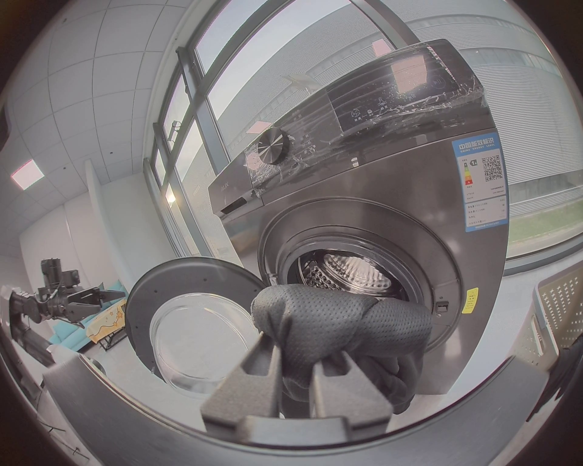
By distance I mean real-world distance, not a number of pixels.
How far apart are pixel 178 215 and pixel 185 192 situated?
784mm

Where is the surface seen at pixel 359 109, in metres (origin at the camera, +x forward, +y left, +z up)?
(0.148, -0.080, 0.146)

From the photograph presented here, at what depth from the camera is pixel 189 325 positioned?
0.296 metres

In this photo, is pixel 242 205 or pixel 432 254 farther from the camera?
pixel 242 205

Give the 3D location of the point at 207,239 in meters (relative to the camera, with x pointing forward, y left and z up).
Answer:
(2.264, 1.308, -0.109)

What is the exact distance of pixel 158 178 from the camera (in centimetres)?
286.3

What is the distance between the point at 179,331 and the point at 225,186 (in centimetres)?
36.7

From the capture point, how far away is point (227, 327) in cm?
31.9

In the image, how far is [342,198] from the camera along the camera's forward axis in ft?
0.705

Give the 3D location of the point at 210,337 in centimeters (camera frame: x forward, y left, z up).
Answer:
(29.9, 18.9, -24.3)

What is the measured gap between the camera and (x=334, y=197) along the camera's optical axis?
8.71 inches

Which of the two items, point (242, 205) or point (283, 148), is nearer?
point (283, 148)

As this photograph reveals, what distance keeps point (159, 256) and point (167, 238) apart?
1.457ft

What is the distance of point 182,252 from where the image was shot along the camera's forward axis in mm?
3072

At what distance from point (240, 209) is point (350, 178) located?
258 millimetres

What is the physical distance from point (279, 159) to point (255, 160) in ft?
0.218

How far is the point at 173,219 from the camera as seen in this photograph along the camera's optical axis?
304.1cm

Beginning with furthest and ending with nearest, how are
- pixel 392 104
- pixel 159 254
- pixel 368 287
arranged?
pixel 159 254 > pixel 368 287 > pixel 392 104

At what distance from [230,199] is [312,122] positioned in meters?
0.250

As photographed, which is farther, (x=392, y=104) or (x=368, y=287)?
(x=368, y=287)

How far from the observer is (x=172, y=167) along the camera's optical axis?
216.0cm

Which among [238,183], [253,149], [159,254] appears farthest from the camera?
[159,254]

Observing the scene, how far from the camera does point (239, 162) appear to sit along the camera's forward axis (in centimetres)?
30.5
